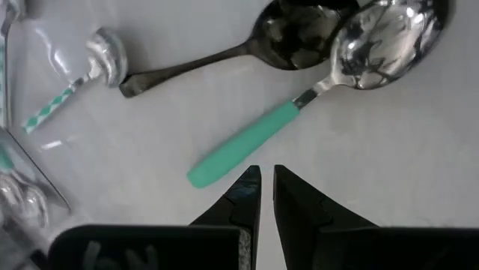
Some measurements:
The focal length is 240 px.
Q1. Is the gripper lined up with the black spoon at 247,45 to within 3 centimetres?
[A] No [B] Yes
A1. [A] No

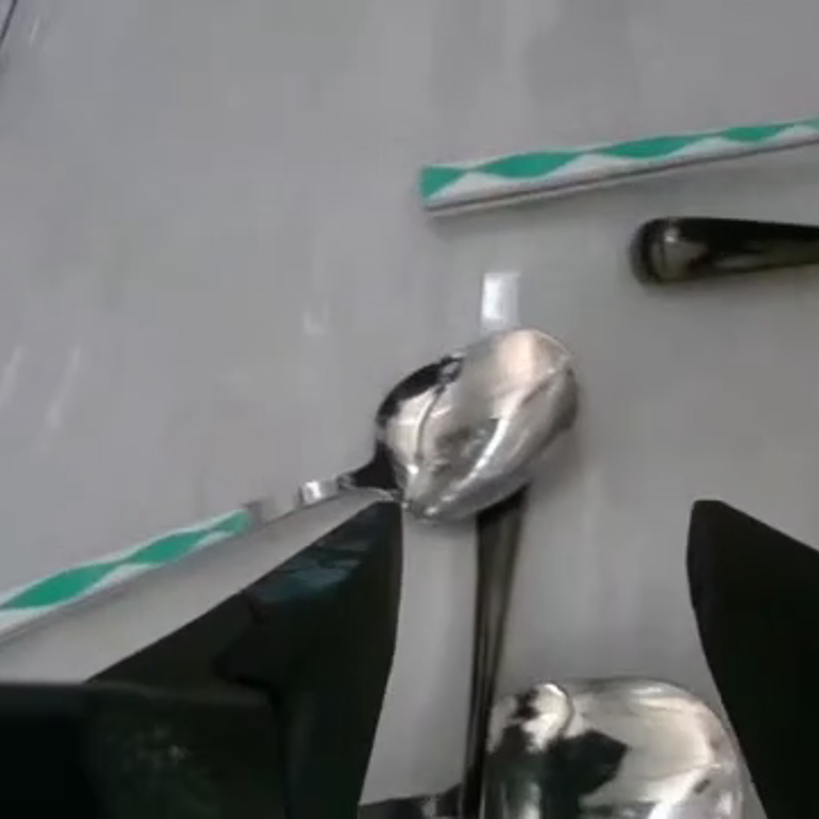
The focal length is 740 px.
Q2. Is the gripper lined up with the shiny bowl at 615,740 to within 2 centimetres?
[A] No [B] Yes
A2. [A] No

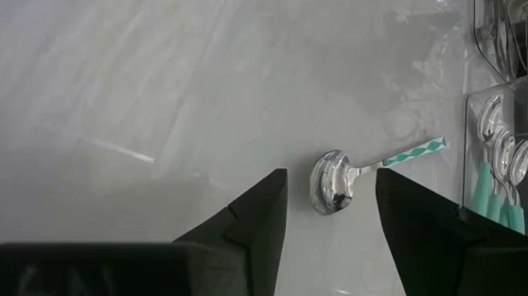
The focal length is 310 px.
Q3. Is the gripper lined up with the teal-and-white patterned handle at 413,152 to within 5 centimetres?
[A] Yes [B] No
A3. [B] No

